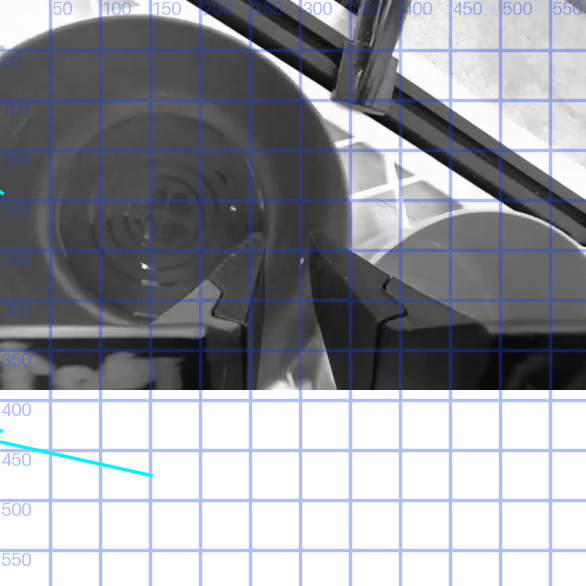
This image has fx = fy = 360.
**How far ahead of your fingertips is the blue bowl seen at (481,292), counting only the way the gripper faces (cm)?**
4 centimeters

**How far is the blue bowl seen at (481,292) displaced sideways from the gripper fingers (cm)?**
Right: 9 centimeters

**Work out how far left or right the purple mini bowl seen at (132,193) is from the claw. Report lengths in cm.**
Left: 6 centimeters

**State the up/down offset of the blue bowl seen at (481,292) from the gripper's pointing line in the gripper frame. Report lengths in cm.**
Down: 4 centimeters

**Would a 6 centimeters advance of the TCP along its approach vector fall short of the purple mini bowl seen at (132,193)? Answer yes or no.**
No

